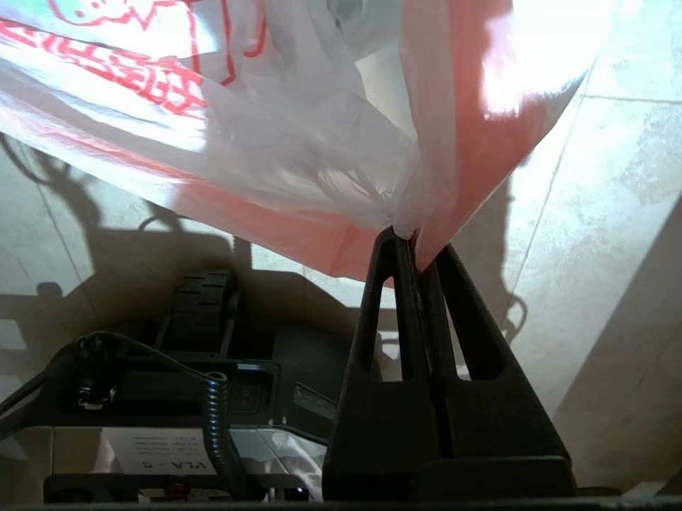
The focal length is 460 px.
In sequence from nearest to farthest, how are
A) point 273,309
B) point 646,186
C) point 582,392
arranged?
point 646,186 → point 273,309 → point 582,392

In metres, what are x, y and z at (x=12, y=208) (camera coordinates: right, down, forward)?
(-0.393, -0.057, 0.579)

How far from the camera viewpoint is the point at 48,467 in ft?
1.563

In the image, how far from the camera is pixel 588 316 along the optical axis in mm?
696

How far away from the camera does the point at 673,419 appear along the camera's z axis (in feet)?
2.938

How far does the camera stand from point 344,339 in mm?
723

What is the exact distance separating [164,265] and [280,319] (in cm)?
18.1

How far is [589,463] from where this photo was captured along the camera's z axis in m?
1.013

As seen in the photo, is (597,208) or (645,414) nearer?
(597,208)

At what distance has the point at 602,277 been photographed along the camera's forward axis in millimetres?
642

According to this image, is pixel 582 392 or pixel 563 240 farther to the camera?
pixel 582 392

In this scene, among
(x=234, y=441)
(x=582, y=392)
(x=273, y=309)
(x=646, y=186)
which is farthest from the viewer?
(x=582, y=392)

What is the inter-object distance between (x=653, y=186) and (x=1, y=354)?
980mm

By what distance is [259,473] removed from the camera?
490 millimetres

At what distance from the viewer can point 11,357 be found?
2.506 feet

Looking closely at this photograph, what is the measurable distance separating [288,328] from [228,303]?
105 millimetres

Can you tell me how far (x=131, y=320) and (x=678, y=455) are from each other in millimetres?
1192

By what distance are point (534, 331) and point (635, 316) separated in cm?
16.1

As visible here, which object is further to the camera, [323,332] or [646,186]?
[323,332]

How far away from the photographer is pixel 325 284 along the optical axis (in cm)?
66.3

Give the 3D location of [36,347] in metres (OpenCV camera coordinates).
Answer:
(-0.472, 0.143, 0.748)

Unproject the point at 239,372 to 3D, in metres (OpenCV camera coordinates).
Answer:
(-0.104, 0.122, 0.486)

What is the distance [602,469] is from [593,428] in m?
0.213
